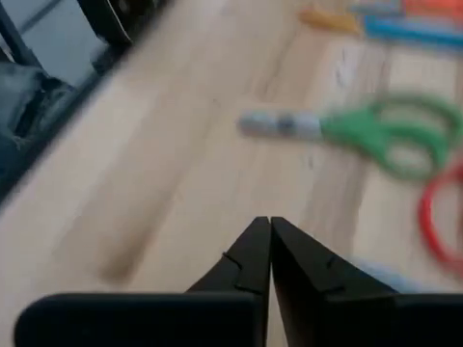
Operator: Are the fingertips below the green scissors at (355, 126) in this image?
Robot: yes
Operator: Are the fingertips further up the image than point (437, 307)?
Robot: yes
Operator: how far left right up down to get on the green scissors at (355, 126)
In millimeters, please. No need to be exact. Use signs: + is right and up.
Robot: +54, +20
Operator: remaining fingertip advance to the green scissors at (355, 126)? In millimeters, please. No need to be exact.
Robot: 73
